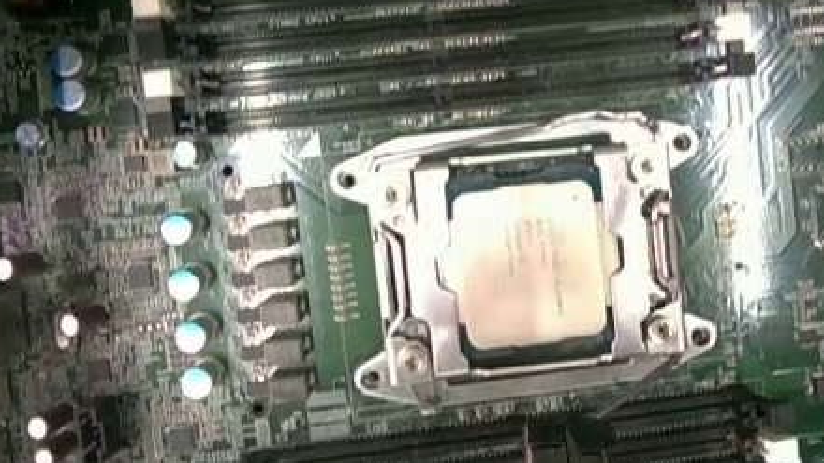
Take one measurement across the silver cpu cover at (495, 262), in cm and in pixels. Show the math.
Physical size ≈ 8.2 cm
Edge pixels: (378, 278), (675, 240)
Size in pixels = √((675 − 378)² + (278 − 240)²) = 299 px
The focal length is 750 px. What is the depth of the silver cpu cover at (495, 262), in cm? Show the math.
Depth = focal length × physical size / size in pixels = 750 × 8.2 / 299 = 20.6 cm
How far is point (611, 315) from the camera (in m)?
0.206
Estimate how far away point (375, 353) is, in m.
0.207
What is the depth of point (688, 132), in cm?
21.1
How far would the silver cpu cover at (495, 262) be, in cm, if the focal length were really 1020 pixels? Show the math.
Depth = focal length × physical size / size in pixels = 1020 × 8.2 / 299 = 28.0 cm
